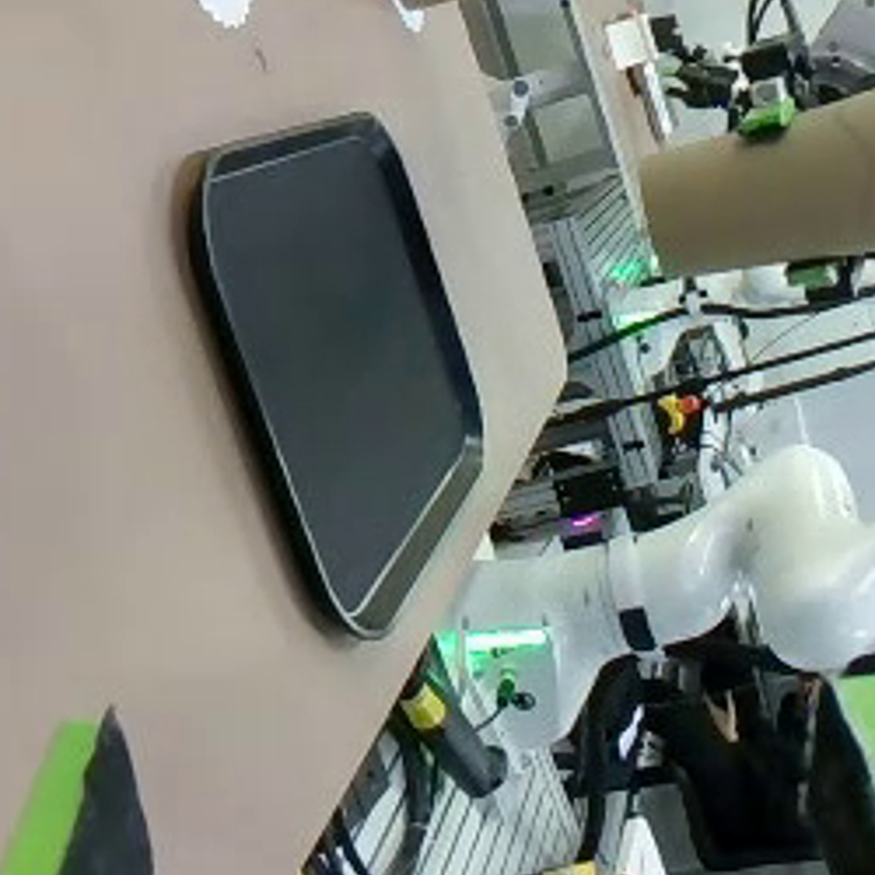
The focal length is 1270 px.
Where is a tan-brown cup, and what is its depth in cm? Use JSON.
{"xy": [869, 169], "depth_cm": 59.7}
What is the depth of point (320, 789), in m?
0.564
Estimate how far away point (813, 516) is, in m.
1.115
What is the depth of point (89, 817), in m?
0.111
